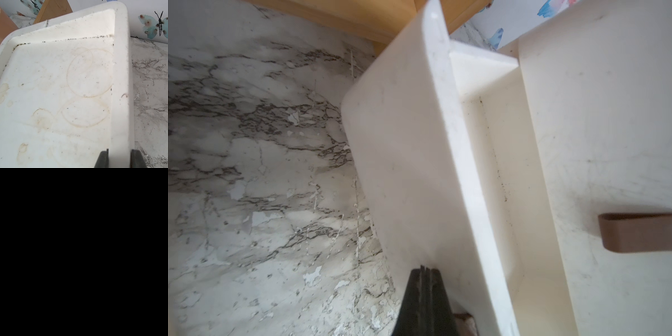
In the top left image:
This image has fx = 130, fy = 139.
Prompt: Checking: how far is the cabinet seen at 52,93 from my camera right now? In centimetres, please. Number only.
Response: 16.3

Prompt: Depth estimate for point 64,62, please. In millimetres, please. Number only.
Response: 175

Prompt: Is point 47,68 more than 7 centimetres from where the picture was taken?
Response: Yes.

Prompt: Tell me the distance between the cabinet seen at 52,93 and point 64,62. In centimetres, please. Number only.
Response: 4.0

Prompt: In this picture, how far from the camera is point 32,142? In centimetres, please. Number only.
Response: 14.8

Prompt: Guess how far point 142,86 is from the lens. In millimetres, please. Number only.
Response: 358

